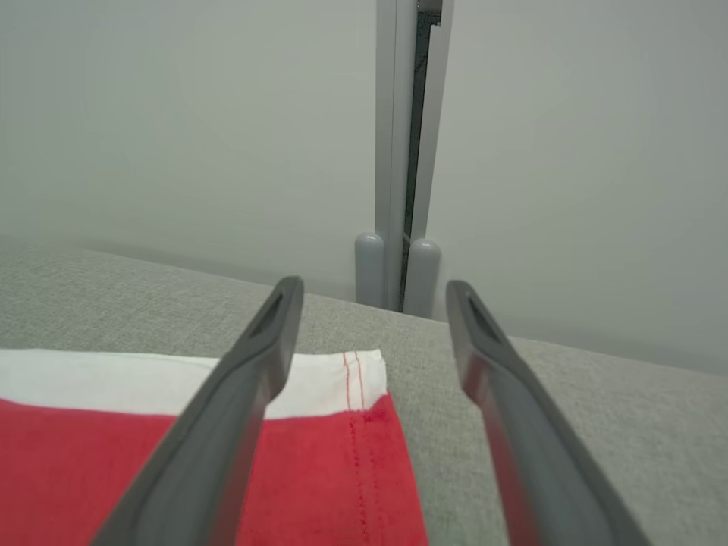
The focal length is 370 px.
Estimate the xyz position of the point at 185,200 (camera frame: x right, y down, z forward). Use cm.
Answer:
(-24.2, -9.9, 51.1)

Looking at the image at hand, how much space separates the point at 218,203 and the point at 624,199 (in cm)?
47.1

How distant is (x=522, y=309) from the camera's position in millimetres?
461

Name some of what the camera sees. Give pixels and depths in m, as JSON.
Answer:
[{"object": "grey post", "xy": [399, 151], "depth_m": 0.398}]

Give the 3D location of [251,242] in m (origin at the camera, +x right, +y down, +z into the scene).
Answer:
(-0.155, -0.043, 0.518)

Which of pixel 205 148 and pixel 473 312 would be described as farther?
pixel 205 148

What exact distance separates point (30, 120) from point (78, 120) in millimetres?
96

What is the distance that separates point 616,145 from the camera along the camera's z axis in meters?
0.328

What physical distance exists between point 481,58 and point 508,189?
128 millimetres

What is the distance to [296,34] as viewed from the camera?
354 millimetres

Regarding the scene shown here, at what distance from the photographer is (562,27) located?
0.963 feet

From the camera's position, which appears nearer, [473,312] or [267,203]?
[473,312]

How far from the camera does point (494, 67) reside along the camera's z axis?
326 millimetres

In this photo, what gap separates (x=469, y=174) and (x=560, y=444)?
14.19 inches

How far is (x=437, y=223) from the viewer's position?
1.417ft

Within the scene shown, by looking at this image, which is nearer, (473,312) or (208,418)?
(208,418)

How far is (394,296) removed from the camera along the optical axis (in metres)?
0.503

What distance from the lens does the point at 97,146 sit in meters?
0.507
